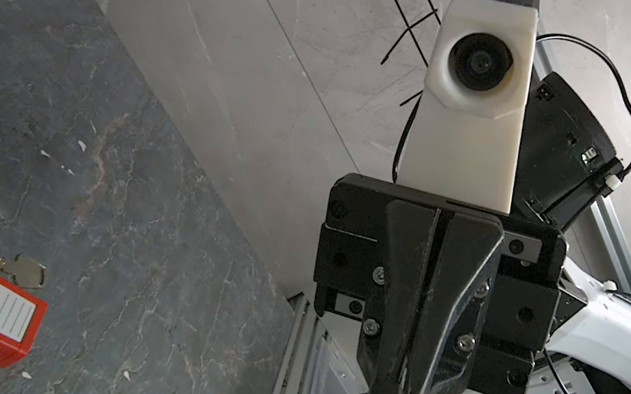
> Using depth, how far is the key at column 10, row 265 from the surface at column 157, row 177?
Around 21.7 centimetres.
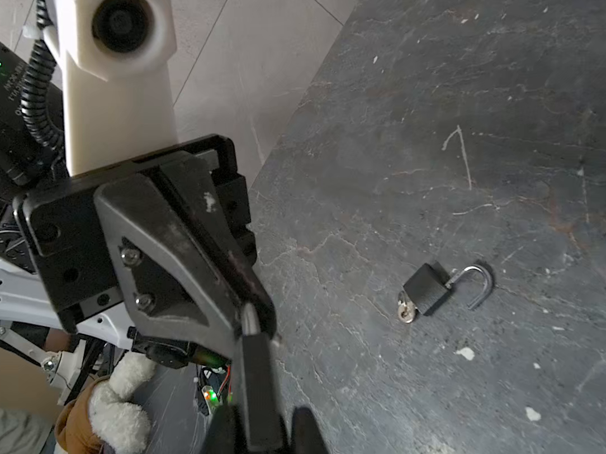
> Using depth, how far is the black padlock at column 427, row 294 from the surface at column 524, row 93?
Around 17.7 centimetres.
